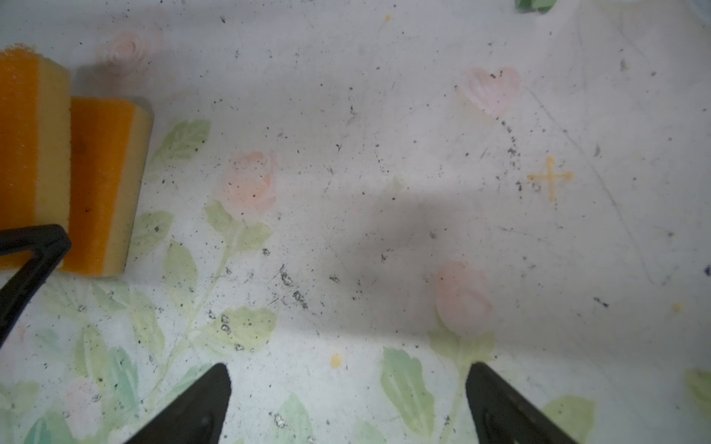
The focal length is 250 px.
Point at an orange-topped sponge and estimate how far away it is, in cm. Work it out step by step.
Pixel: (112, 125)
Endpoints: (101, 276), (112, 98)
Size in pixels = √((112 − 101)² + (276 − 98)²) = 178 px
Physical size ≈ 11.5 cm
Distance = focal length × physical size ÷ size in pixels = 250 × 11.5 ÷ 178 = 16.2 cm
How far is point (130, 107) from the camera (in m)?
0.175
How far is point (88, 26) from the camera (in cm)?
20.7
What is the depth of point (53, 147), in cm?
14.2
